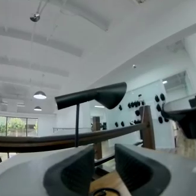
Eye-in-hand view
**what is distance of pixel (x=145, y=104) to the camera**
roughly 356.6 cm

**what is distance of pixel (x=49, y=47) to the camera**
roughly 307.1 cm

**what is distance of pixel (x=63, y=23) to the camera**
roughly 228.5 cm

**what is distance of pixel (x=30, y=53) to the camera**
roughly 310.3 cm

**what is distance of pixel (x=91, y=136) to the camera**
roughly 61.2 cm

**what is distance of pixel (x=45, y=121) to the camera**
roughly 651.4 cm

